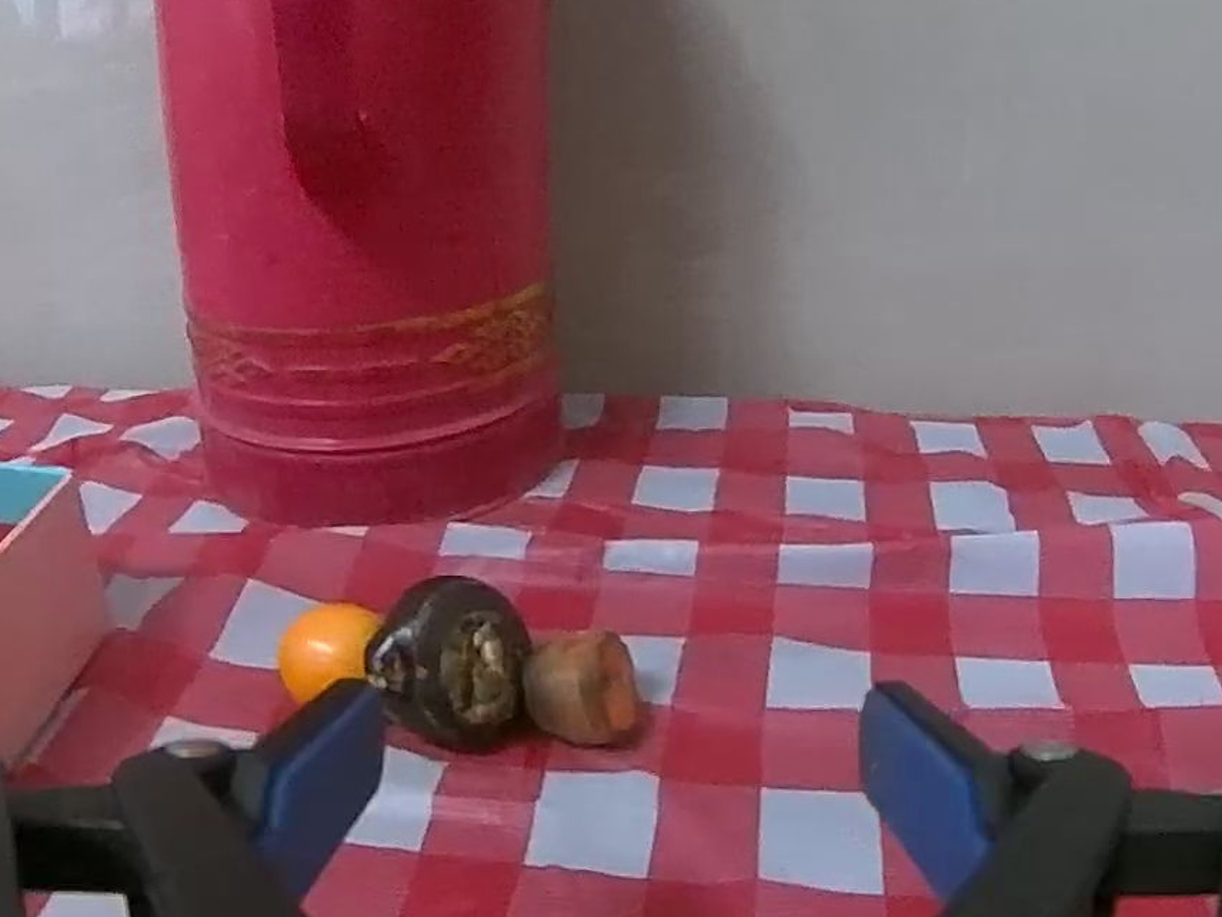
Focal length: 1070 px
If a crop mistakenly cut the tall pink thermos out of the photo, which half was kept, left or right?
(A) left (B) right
B
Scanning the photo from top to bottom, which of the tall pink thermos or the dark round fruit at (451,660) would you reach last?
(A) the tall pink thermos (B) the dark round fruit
B
